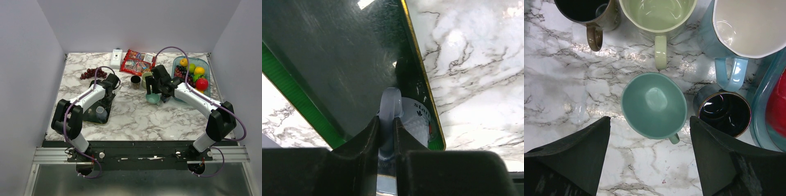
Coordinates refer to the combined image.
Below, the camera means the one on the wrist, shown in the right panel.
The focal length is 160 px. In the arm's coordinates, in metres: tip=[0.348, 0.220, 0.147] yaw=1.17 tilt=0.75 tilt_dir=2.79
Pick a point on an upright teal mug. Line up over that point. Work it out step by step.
Upright teal mug: pixel (654, 105)
Spot straight below the gripper: (656, 101)
Offset right in the image ≈ -0.003 m
Offset up in the image ≈ -0.008 m
Image right, in the arm's axes = (cos(yaw), sin(yaw)) = (cos(1.17), sin(1.17)) = (0.390, 0.921)
Image up, in the arm's axes = (-sin(yaw), cos(yaw)) = (-0.921, 0.390)
Move = offset right · image right + offset up · image up = -0.003 · (0.390, 0.921) + (-0.008) · (-0.921, 0.390) = (0.006, -0.006) m
Goal = tip + move = (0.348, 0.220) + (0.006, -0.006) = (0.354, 0.214) m
Length of the move = √(0.006² + (-0.006)²) = 0.008 m
Lined up to begin with (within 0.02 m)? 0.008 < 0.02, so yes
